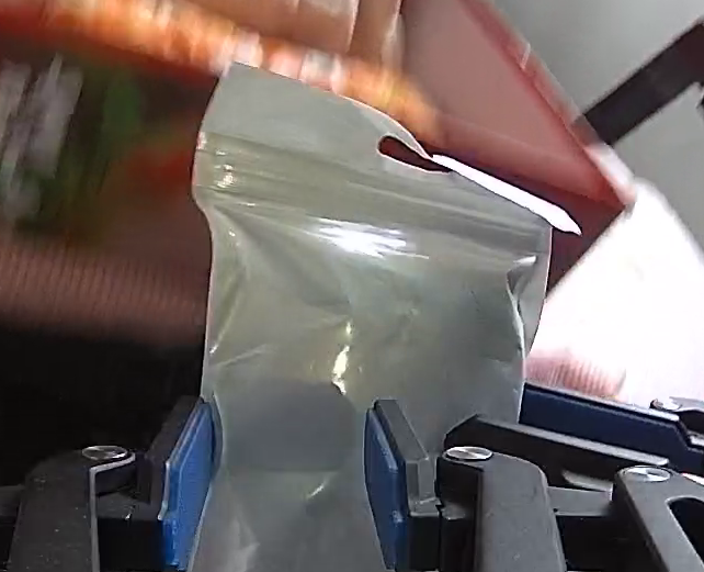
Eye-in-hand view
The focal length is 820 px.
Query: depth check: pixel column 10, row 177 vs pixel column 82, row 483, which is farther
Result: pixel column 10, row 177
Query: Guess how far pixel column 647, row 485 is from the lens. (Unit: millimetres) Leave out the unit.
Result: 98
Query: Can you estimate how far pixel column 647, row 485 is from pixel column 429, row 362 in millimetres? Leave out the unit.
Result: 75
Query: How far off is pixel column 603, row 168 from whoever took this picture in millimetres? Leave out the unit.
Result: 350
Query: Length of the straight line joining pixel column 602, row 466 and pixel column 10, row 177 in millimetres? Leave out the unit.
Result: 183
Query: Of pixel column 602, row 466 and pixel column 19, row 237, which lies nearer to the camera?
Result: pixel column 602, row 466
